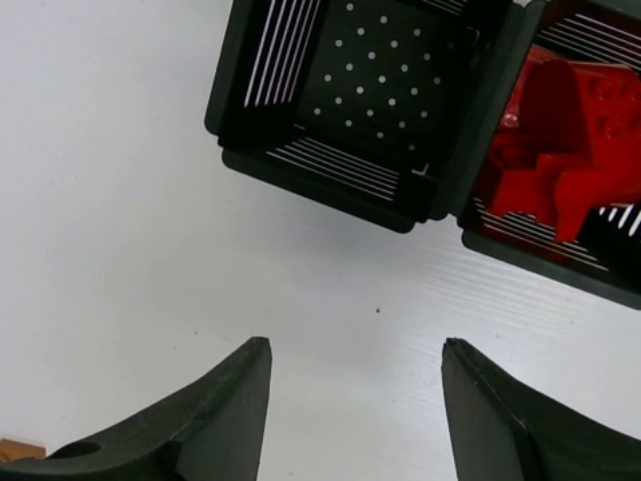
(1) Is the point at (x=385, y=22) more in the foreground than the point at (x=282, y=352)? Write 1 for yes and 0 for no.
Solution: 1
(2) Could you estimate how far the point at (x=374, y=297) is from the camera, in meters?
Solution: The range from the camera to the point at (x=374, y=297) is 0.297 m.
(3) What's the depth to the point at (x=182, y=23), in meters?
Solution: The range from the camera to the point at (x=182, y=23) is 0.276 m.
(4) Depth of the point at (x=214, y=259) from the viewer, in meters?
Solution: From the viewpoint of this photo, the point at (x=214, y=259) is 0.308 m away.
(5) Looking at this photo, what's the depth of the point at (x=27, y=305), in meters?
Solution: Relative to the camera, the point at (x=27, y=305) sits at a depth of 0.340 m.
